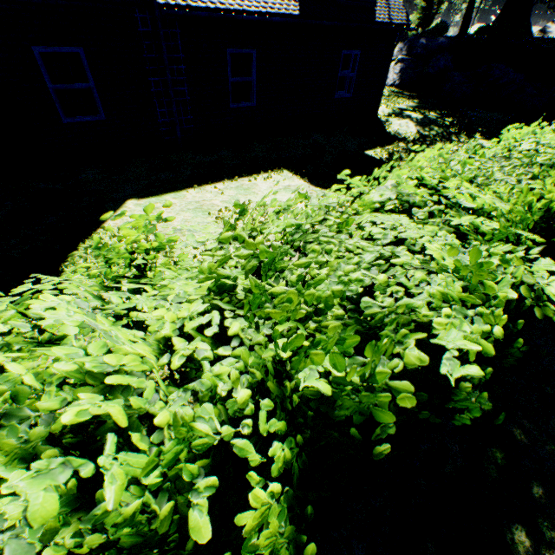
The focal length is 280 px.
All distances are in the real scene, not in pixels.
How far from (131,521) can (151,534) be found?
115 millimetres

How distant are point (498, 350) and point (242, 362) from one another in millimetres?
1892

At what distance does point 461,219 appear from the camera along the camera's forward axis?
2.55m

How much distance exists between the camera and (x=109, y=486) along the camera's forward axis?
0.81 meters

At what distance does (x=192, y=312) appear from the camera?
1.61 m

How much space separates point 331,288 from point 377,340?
0.37 metres

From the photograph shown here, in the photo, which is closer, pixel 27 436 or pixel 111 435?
pixel 111 435

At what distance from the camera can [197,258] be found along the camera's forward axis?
17.3ft

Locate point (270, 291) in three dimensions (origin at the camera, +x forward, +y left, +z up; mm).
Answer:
(1531, 36, -79)

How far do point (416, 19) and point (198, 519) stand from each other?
9689 centimetres

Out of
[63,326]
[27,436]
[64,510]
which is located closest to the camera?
[64,510]

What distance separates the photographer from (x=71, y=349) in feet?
3.61

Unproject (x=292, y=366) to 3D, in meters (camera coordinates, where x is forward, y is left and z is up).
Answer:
(1.28, -0.07, -0.41)

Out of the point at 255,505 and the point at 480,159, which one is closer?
the point at 255,505

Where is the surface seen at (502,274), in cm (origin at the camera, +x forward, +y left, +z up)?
(177, -144, 2)

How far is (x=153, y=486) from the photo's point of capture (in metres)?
0.92

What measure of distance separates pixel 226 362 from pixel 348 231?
1803 millimetres

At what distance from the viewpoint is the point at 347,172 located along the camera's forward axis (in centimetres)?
270

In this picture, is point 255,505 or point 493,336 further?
point 493,336

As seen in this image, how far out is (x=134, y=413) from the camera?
121 centimetres

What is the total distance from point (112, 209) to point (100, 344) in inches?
247

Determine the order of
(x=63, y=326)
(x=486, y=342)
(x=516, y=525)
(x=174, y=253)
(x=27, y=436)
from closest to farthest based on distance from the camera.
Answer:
(x=27, y=436) < (x=63, y=326) < (x=486, y=342) < (x=516, y=525) < (x=174, y=253)

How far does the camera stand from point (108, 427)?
3.81 ft
